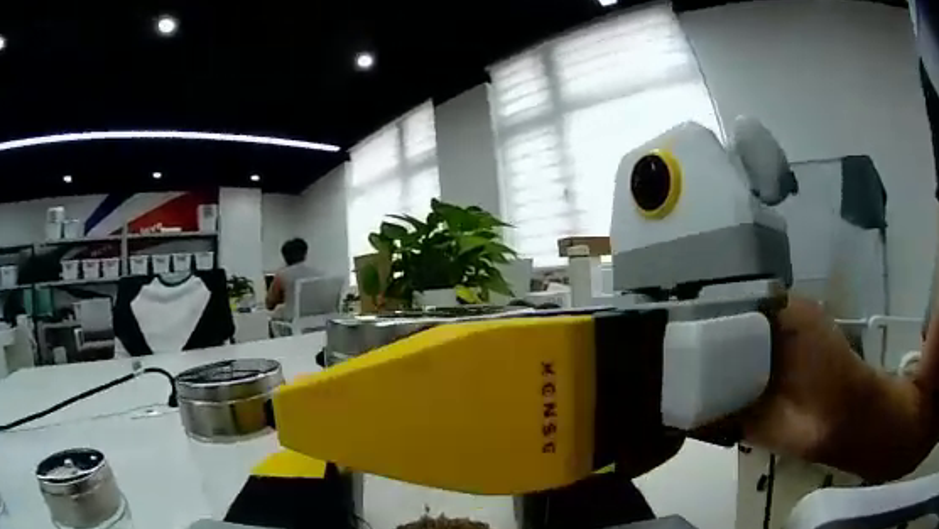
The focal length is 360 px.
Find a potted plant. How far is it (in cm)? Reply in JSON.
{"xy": [446, 256], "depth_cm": 85.4}
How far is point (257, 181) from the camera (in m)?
4.62
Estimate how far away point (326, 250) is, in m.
4.65
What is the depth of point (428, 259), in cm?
85.2
